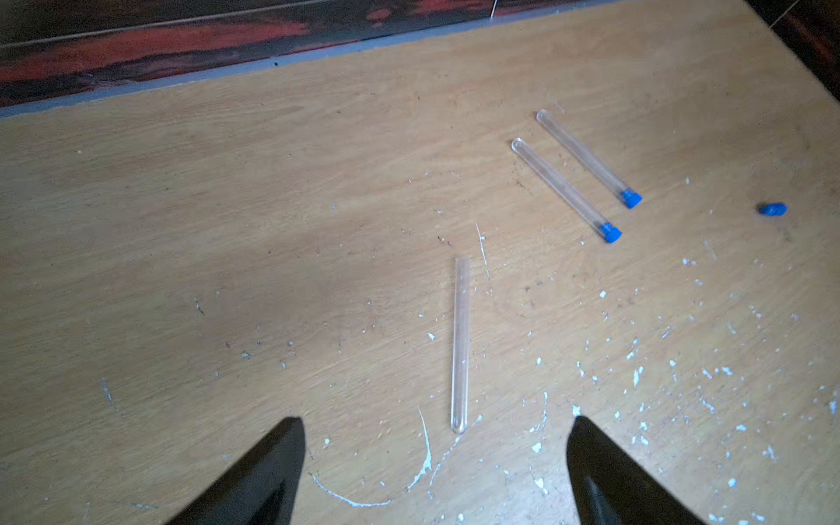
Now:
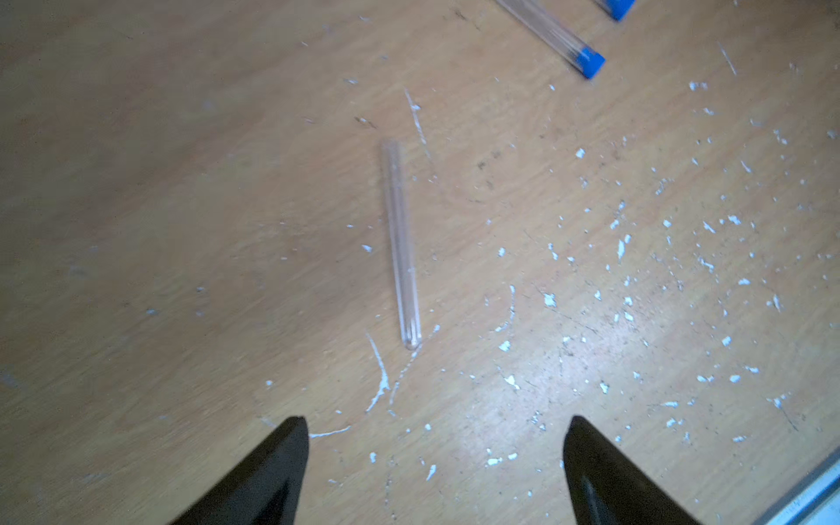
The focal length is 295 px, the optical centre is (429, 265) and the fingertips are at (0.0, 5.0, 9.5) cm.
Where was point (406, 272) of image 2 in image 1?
[461, 363]
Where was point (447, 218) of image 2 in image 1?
[497, 324]
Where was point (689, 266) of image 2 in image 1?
[693, 404]
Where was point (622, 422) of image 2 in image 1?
out of view
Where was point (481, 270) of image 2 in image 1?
[521, 373]
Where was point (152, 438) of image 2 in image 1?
[209, 476]
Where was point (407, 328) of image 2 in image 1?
[455, 413]
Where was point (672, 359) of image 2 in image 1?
[684, 492]
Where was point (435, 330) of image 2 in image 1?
[478, 420]
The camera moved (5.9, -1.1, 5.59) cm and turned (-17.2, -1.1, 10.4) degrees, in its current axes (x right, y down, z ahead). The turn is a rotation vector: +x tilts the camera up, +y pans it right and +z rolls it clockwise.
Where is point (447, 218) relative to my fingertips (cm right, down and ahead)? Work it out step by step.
Same point in image 1: (497, 324)
Lens distortion: small
With the camera's turn undone = (497, 324) rotated by (17.2, 1.1, -10.4) degrees = (504, 221)
Parallax in x = 504 - 447 = 57 px
Pixels from centre = 504 - 429 = 75 px
Depth = (focal length * move right - pixels from centre * move ahead) / parallax = (295 * 5.9 - 75 * 5.59) / 57 = (1740.5 - 419.25) / 57 = 1321.25 / 57 = 23.2 cm
Right of the camera ~ 1.4 cm
Down from the camera ~ -3.5 cm
From the fingertips = (right, down, depth) - fingertips = (1.4, -3.5, 23.2) - (0.0, 5.0, 9.5) = (1.4, -8.5, 13.7) cm
If I closed now, would that point be between the fingertips? no
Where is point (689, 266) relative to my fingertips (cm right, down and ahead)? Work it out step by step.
Same point in image 1: (693, 404)
Lens distortion: small
With the camera's turn undone = (693, 404) rotated by (17.2, 1.1, -10.4) degrees = (697, 262)
Parallax in x = 697 - 689 = 8 px, too small to triangulate
Estimated depth ~ 24.6 cm
Right of the camera = (x - centre x) * depth / focal length = (689 - 429) * 24.6 / 295 = 21.7 cm
Down from the camera = (y - centre y) * depth / focal length = (266 - 265) * 24.6 / 295 = 0.1 cm
From the fingertips = (right, down, depth) - fingertips = (21.7, 0.1, 24.6) - (0.0, 5.0, 9.5) = (21.7, -4.9, 15.1) cm
If I closed now, would that point be between the fingertips? no
